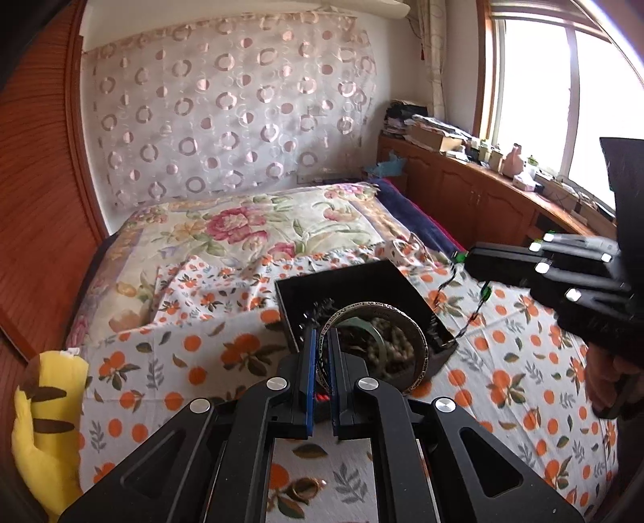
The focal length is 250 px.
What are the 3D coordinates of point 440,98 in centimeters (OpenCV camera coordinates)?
(97.4, -144.0, 148.3)

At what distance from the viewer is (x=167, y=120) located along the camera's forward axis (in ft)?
4.243

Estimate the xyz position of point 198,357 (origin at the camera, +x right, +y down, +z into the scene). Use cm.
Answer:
(-12.8, 8.7, 22.4)

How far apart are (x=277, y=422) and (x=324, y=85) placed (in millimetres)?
2102

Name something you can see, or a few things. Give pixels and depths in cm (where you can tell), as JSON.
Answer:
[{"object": "engraved silver bangle", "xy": [419, 346]}, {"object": "wooden cabinet", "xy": [483, 193], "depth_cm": 116.4}, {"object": "yellow plush toy", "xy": [44, 410]}, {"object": "small ring", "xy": [303, 487]}, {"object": "necklace", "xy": [485, 293]}, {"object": "black open box", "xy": [403, 286], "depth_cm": 24.4}]

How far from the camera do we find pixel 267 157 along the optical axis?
178.3 centimetres

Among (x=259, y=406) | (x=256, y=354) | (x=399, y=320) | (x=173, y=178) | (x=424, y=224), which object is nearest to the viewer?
(x=259, y=406)

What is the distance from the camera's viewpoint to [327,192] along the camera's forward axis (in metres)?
1.247

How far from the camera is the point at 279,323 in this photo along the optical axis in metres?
0.265

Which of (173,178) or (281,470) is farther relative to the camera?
(173,178)

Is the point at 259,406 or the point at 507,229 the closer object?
the point at 259,406

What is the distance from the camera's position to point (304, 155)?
1867 mm

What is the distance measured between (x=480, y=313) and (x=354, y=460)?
0.241 meters

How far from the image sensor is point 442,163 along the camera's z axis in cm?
140.1

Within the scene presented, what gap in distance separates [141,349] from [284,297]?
184 mm

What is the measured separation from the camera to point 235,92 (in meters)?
1.367

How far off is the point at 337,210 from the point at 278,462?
3.437 feet

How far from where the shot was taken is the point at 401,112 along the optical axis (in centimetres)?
166.1
